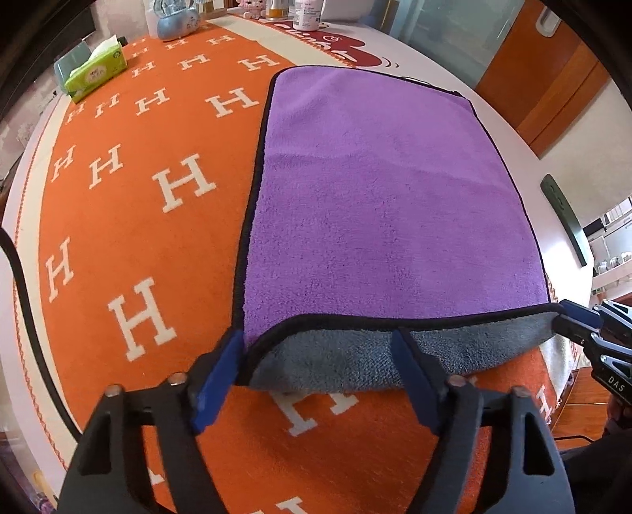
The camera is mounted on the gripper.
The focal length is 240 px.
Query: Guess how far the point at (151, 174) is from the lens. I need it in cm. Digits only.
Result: 16.2
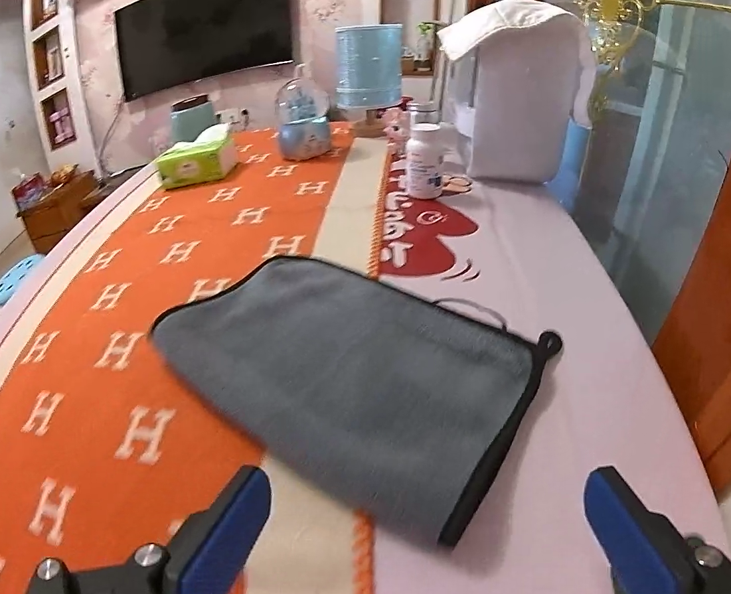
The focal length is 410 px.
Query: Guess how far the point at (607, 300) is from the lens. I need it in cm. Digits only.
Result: 36.2
